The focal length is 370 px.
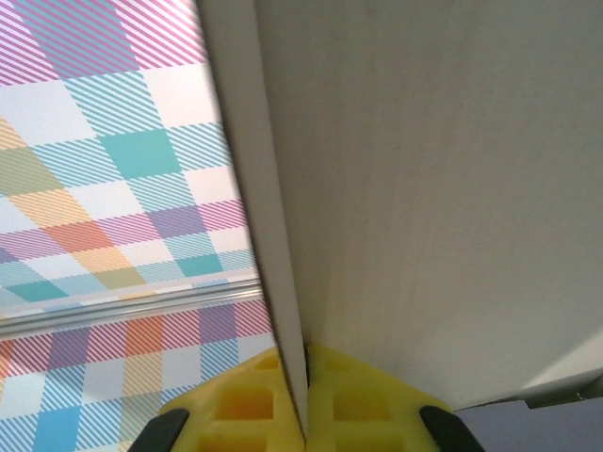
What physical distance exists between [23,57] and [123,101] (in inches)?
4.01

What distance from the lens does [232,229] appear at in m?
0.721

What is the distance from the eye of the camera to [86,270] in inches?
29.75

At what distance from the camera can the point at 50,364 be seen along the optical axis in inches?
33.28

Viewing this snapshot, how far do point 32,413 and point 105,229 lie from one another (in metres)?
0.485

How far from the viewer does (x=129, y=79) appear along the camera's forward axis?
16.74 inches

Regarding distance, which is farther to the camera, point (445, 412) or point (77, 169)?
point (77, 169)

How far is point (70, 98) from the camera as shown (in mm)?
432

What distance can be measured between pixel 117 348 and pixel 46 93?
63.6 centimetres

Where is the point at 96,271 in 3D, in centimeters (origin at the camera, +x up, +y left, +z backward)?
(-9.2, 41.8, -76.6)

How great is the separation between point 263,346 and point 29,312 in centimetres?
55.7

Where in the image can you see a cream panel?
[443, 188]

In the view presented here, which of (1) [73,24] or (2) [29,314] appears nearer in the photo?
(1) [73,24]

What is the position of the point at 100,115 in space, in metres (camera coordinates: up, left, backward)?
(0.140, 0.246, -0.458)

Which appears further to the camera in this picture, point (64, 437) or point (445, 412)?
point (64, 437)

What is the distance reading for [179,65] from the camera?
422mm

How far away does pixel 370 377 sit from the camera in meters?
0.073

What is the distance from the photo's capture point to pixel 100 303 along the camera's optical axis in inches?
34.91
